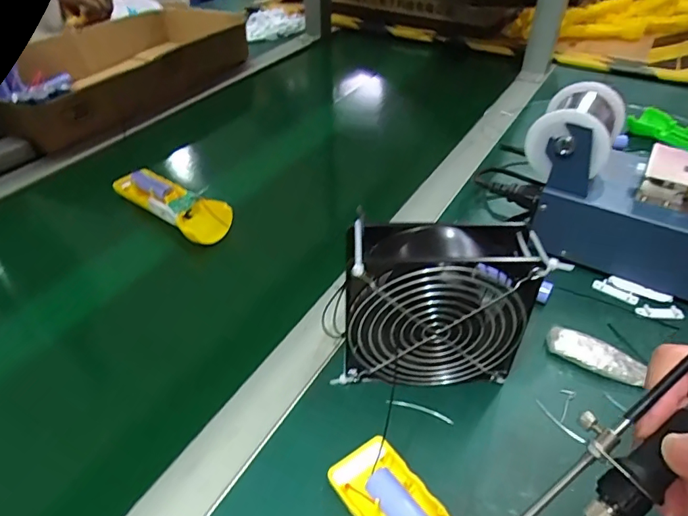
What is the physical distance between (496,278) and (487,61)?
2.321 ft

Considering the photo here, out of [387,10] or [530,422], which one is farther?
[387,10]

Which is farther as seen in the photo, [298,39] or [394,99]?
[394,99]

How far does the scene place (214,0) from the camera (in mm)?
1540

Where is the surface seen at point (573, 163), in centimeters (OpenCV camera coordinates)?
(19.2, -7.9, 40.3)

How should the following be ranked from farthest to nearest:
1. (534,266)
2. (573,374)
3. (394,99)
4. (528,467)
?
(394,99), (573,374), (528,467), (534,266)

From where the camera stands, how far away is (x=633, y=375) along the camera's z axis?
35.6 cm

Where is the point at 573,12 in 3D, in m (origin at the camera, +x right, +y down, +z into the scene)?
(0.413, -0.443, 0.870)

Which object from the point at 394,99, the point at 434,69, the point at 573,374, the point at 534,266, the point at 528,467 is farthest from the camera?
the point at 394,99

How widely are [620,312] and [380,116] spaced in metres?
0.89

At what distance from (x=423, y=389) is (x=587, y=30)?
0.83 meters

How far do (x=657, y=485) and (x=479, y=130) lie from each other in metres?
0.54

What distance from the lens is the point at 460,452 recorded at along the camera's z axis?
0.32 m

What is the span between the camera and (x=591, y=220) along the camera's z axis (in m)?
0.42

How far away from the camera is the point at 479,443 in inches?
12.94

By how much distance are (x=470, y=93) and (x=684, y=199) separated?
23.90 inches

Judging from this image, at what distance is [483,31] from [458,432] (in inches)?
32.15

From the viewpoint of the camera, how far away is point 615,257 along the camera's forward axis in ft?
1.40

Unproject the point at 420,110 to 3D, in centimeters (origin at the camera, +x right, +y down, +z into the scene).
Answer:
(17.4, -33.3, 109.3)

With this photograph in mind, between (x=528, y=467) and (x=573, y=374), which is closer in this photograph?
(x=528, y=467)

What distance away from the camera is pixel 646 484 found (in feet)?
0.66

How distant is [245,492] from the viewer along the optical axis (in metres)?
0.31

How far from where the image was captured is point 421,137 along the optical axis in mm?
1191
